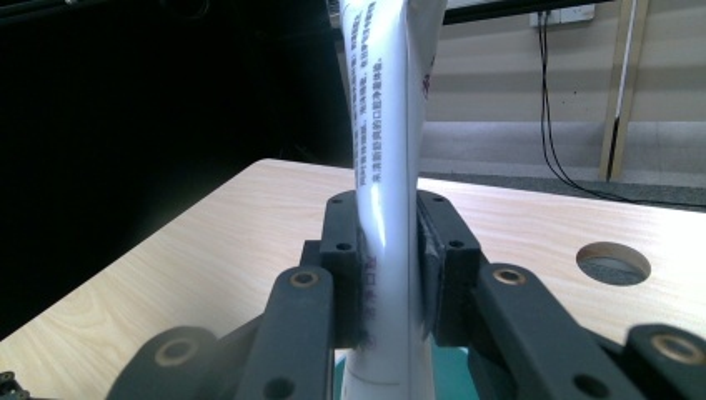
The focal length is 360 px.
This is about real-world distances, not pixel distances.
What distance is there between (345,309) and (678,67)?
1416 mm

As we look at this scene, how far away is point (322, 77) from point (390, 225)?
1.393 meters

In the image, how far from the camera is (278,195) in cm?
53.6

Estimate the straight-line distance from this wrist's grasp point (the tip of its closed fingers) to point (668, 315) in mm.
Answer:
261

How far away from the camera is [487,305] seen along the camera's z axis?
0.067 m

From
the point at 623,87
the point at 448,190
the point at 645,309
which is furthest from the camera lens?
the point at 623,87

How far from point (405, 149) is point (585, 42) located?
4.345 feet

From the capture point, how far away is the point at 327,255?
0.076 metres

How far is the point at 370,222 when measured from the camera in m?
0.086

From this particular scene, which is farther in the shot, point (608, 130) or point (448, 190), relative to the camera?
point (608, 130)

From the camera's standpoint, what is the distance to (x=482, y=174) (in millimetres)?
1583

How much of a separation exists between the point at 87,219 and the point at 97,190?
0.261 ft

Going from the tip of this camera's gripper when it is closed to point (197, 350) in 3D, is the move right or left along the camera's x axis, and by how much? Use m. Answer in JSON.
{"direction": "left", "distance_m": 0.033}

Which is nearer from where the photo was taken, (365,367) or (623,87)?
(365,367)

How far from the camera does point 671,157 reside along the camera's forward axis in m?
1.199

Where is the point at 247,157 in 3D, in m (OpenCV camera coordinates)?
(-0.376, -0.150, 1.294)

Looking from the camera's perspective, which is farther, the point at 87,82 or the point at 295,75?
the point at 295,75

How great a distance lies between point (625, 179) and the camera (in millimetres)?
1299

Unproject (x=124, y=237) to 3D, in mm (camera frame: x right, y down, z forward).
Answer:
(-656, 109, 1034)

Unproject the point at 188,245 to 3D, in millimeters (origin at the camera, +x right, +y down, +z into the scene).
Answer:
(-222, 63, 490)

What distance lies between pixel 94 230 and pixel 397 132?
1145 mm

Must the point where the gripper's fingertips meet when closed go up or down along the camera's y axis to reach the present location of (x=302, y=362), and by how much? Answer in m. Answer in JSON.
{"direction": "down", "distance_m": 0.016}

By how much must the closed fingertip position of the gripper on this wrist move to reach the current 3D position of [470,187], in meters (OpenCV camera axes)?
(0.131, -0.021, 0.316)

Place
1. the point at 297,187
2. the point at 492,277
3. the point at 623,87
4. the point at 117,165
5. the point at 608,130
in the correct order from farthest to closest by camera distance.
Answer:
the point at 608,130, the point at 623,87, the point at 117,165, the point at 297,187, the point at 492,277

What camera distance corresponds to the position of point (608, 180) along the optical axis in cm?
133.0

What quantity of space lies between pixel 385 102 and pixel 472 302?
4.8cm

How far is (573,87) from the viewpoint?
3.918 ft
